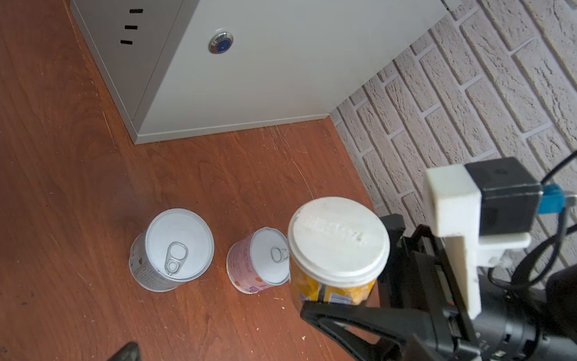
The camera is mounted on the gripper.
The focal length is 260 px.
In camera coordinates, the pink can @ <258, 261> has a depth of thirteen inches.
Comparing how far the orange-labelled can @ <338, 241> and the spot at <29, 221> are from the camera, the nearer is the orange-labelled can @ <338, 241>.
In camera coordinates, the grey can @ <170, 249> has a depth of eleven inches.
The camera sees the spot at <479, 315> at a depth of seven inches.
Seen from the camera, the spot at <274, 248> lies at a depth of fourteen inches.
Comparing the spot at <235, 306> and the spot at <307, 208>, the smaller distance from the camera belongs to the spot at <307, 208>.
